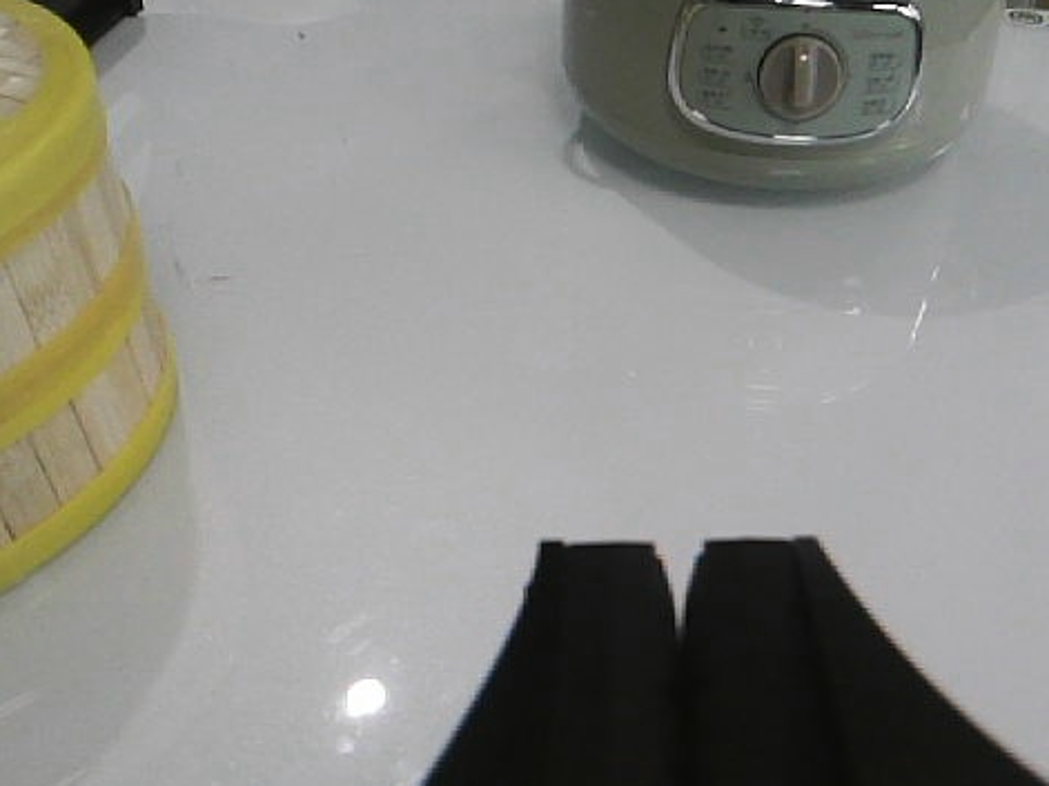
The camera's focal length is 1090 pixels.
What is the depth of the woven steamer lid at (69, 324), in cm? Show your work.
True size ~ 18.2 cm
Edge pixels: (69, 30), (69, 544)
Size in the image = 544 - 30 = 514 px
Depth = focal length * true size / size in the image = 1090 * 18.2 / 514 = 38.6 cm
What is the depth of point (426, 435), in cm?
44.5
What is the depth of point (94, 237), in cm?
37.7
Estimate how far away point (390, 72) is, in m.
0.690
